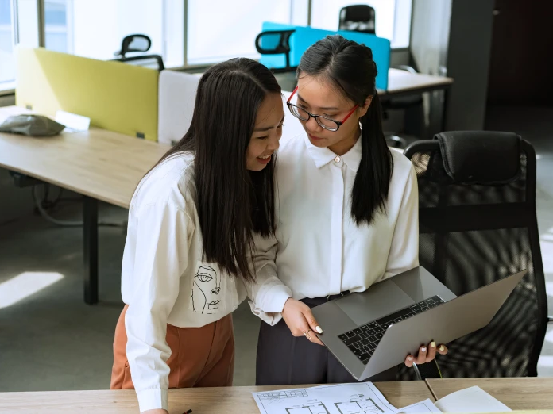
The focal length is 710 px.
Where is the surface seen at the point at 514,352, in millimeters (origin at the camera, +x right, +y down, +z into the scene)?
(659, 404, 1949)

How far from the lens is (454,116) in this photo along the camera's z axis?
6.82 meters

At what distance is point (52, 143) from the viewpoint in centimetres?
359

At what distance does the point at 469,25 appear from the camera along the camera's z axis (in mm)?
6569

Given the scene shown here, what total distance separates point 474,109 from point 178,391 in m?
6.00

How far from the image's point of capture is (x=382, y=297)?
4.97ft

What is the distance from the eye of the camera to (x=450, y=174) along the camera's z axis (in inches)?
73.2

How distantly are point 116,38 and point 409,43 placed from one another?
3.22 metres

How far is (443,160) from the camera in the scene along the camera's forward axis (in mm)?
1861

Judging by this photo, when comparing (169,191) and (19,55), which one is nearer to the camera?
(169,191)

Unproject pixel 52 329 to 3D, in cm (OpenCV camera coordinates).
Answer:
(-101, 55, 319)

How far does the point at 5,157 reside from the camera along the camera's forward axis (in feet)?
10.7

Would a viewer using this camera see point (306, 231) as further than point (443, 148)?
No

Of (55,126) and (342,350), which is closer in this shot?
(342,350)

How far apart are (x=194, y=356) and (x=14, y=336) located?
1.92 m

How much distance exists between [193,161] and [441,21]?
5.81 meters

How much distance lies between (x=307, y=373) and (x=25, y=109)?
3.19 meters

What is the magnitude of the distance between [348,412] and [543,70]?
325 inches

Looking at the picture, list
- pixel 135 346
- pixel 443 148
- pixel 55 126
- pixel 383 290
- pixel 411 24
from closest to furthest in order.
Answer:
pixel 135 346 → pixel 383 290 → pixel 443 148 → pixel 55 126 → pixel 411 24

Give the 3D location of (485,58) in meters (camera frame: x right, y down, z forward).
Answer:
(2.00, -1.43, 6.74)

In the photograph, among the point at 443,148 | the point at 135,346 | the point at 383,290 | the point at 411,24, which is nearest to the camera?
the point at 135,346

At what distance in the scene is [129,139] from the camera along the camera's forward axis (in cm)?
378

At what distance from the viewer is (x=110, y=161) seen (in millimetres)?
3353
